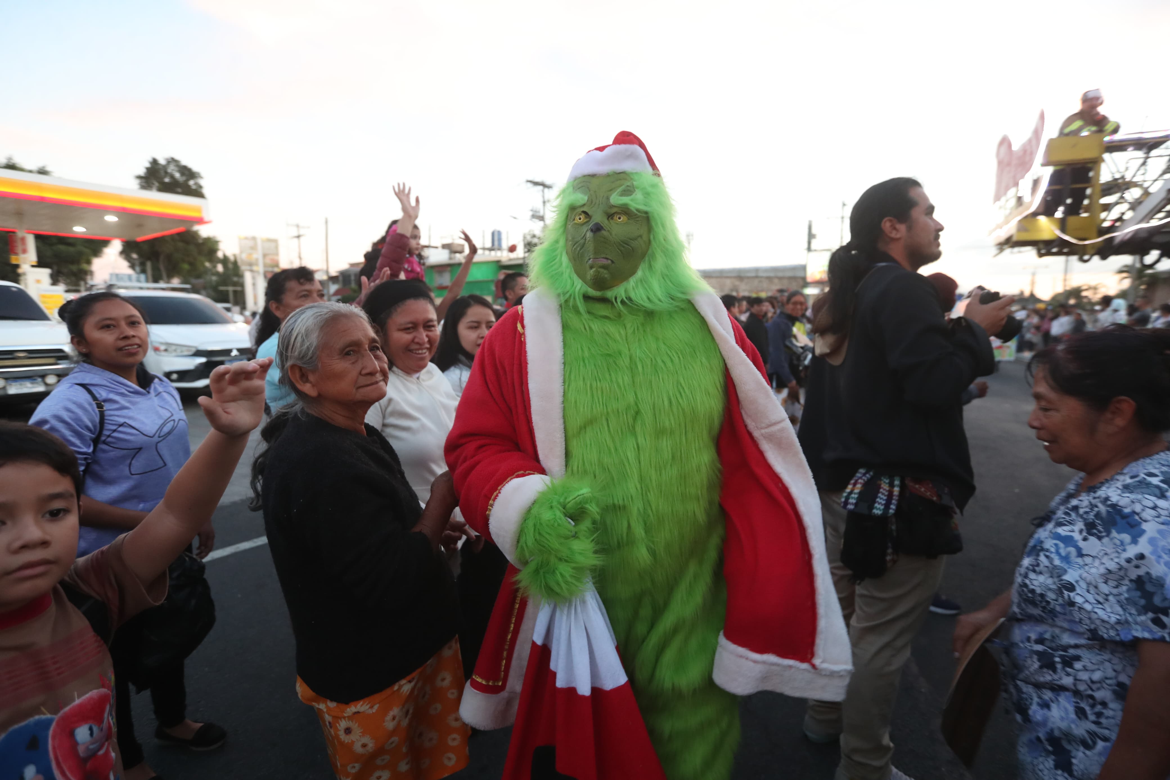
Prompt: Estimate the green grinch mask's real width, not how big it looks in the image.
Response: 0.6 ft

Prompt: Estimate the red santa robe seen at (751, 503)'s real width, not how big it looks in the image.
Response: 2.9 ft

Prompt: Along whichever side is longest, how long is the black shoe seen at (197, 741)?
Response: 0.7 ft

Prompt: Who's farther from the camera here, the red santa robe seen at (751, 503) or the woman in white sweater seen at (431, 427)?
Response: the woman in white sweater

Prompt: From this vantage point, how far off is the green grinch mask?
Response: 4.7 ft

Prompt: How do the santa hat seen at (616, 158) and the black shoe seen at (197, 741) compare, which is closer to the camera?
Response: the santa hat

